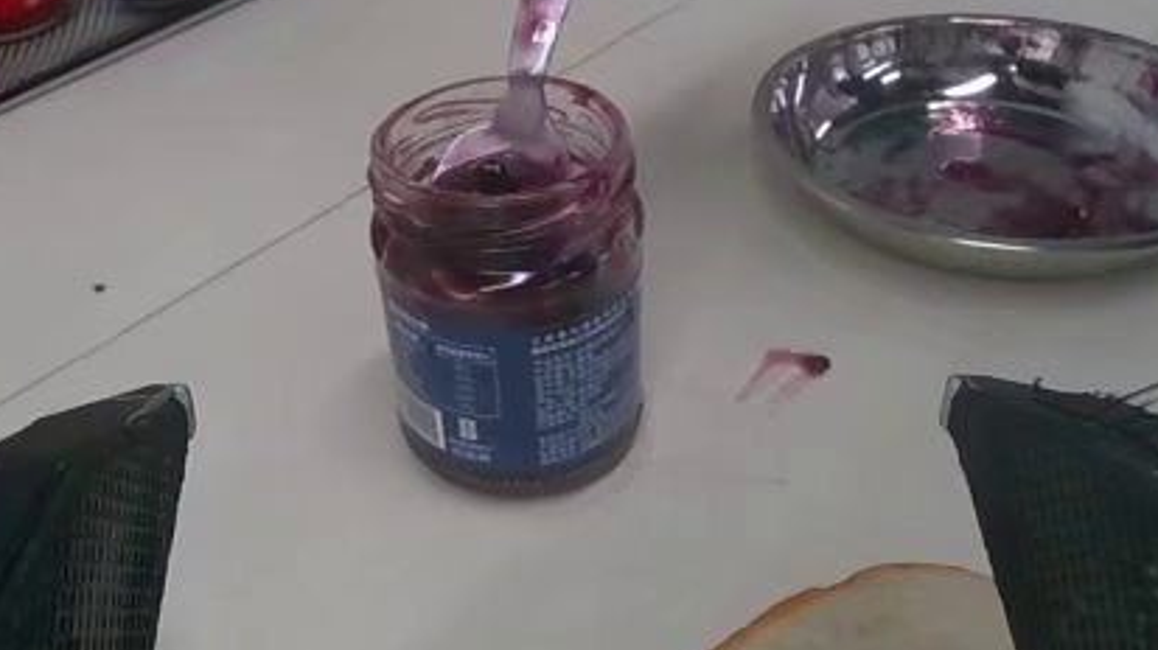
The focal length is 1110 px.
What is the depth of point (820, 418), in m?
0.26
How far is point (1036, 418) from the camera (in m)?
0.09
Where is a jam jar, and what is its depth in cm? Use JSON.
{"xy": [506, 259], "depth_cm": 20.7}
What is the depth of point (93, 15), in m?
0.48
